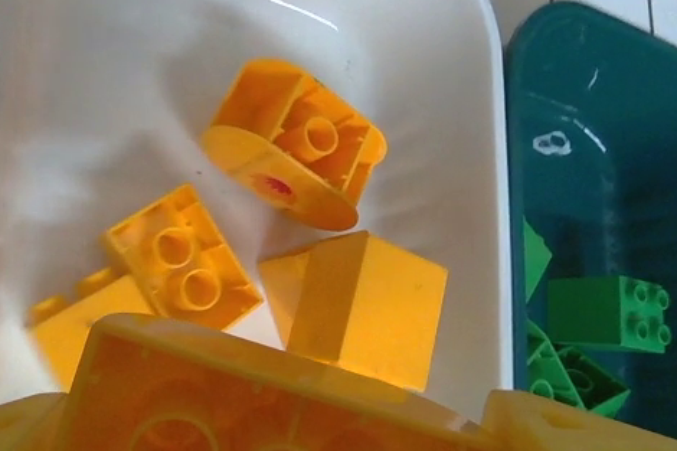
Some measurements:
If you convert top-origin pixel y to y-up coordinates using y' = height - y, which has the larger y', the green brick near (537,255) or the yellow-orange lego near (285,136)?
1. the yellow-orange lego 2. the green brick
-> 1
Looking at this photo, which side of the yellow-orange lego near (285,136) holds the green lego near (615,313), left or right?
1. right 2. left
-> 1
Is this statement false or true: the green lego near (615,313) is not to the right of the yellow-orange lego near (285,136)?
1. false 2. true
-> 1
If a hook dragged the green brick near (537,255) horizontally until it reached the nearer side edge of the picture, would it move left or right?
1. left 2. right
-> 2
